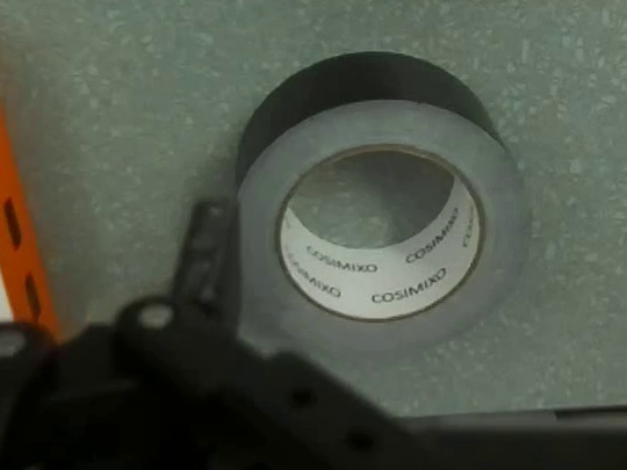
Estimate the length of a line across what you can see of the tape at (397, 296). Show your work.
Physical span ≈ 12.5 cm
Edge pixels: (377, 53), (390, 350)
Span in the image = √((390 − 377)² + (350 − 53)²) = 297 px
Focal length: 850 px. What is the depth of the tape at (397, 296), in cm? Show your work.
Distance from the camera = focal length × physical span / span in the image = 850 × 12.5 / 297 = 35.8 cm
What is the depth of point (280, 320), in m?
0.355
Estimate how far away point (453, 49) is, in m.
0.350
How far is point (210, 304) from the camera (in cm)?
12.6
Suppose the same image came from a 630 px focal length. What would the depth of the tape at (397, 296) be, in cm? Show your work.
Distance from the camera = focal length × physical span / span in the image = 630 × 12.5 / 297 = 26.5 cm
